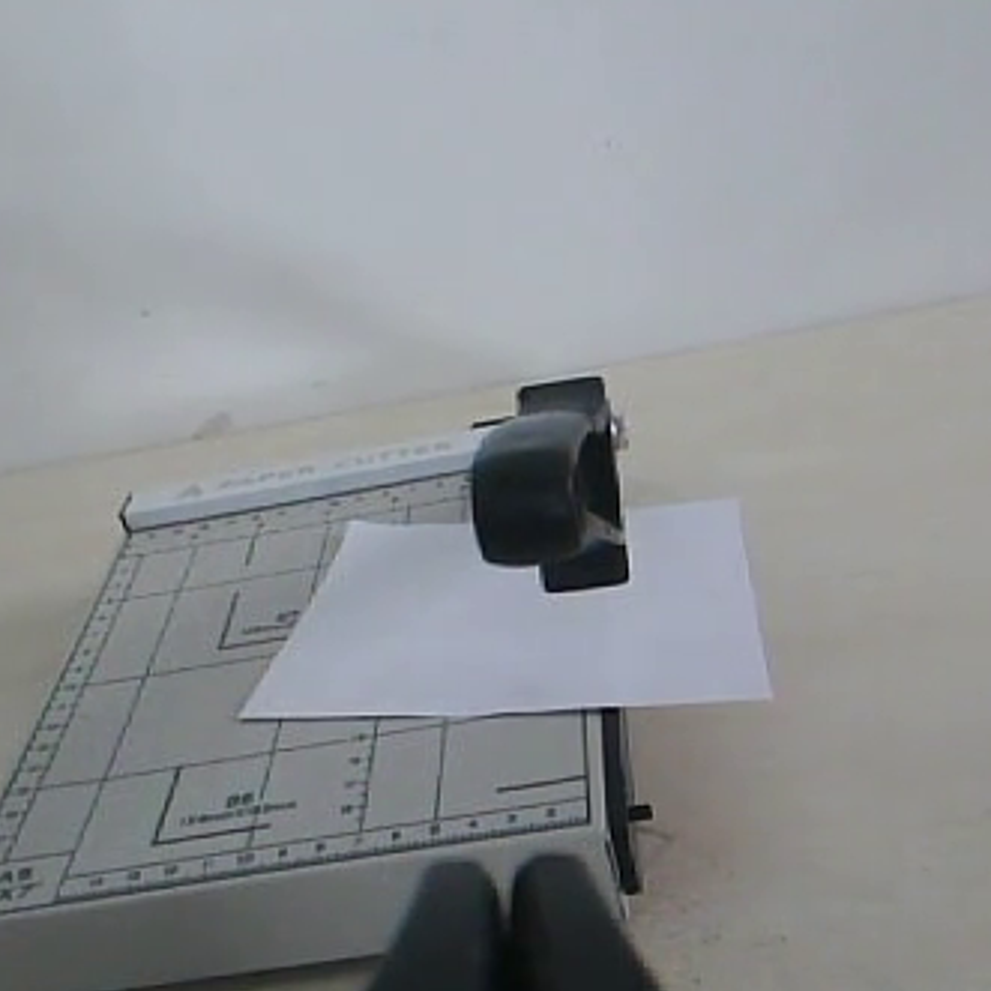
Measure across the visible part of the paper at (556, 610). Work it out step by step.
Physical size ≈ 14.5 cm
Edge pixels: (298, 626), (752, 599)
Size in the image = √((752 − 298)² + (626 − 599)²) = 455 px
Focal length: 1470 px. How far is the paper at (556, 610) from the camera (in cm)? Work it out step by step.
Depth = focal length × physical size / size in the image = 1470 × 14.5 / 455 = 46.8 cm
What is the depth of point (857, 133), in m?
0.626
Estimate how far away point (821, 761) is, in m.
0.421
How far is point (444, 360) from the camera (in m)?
0.694
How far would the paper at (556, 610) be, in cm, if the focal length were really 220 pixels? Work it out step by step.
Depth = focal length × physical size / size in the image = 220 × 14.5 / 455 = 7.0 cm
